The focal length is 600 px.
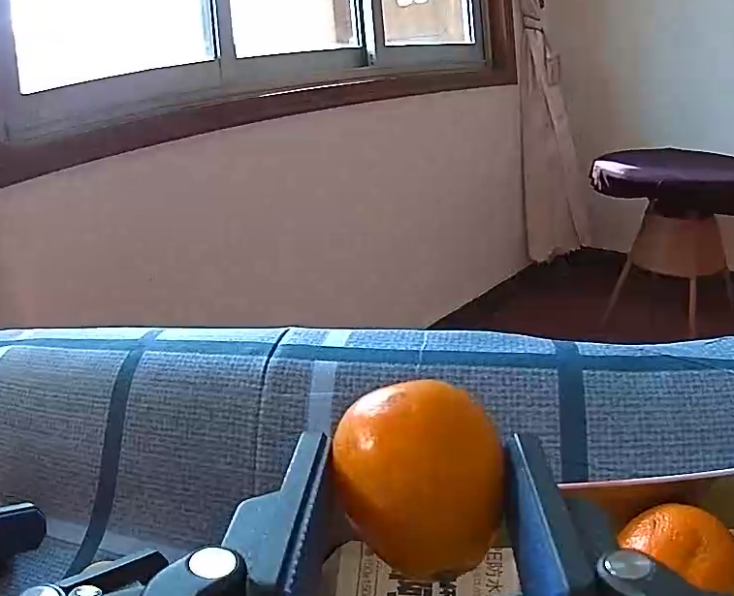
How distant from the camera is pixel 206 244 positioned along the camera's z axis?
130.0 cm

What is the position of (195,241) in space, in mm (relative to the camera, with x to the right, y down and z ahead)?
(-381, -123, 1278)

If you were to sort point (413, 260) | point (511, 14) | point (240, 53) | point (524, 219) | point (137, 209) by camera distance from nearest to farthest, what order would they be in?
point (137, 209) < point (240, 53) < point (413, 260) < point (511, 14) < point (524, 219)

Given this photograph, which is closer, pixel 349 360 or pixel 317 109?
pixel 349 360

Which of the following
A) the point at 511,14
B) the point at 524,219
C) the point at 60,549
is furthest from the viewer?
the point at 524,219

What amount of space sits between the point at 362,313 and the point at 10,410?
1.446m

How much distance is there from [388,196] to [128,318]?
0.843 meters

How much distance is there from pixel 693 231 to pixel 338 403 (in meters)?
1.801

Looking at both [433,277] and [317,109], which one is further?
[433,277]

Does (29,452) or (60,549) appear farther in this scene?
(29,452)

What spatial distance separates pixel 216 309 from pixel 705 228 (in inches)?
58.98

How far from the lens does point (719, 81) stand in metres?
1.880

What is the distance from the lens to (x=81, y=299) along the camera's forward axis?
1100mm

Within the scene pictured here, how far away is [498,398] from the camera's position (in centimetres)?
23.5

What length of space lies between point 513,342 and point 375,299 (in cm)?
149.4

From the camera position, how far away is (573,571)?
0.075 m

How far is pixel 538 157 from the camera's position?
218.3 centimetres

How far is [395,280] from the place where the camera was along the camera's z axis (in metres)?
1.797

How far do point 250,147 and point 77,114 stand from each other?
421 millimetres

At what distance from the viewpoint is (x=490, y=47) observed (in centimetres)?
202.5

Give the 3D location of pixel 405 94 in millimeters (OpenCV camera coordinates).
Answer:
(109, -603, 1692)

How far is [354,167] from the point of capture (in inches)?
62.99

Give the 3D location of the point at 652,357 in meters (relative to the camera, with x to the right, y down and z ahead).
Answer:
(0.123, 0.026, 0.237)
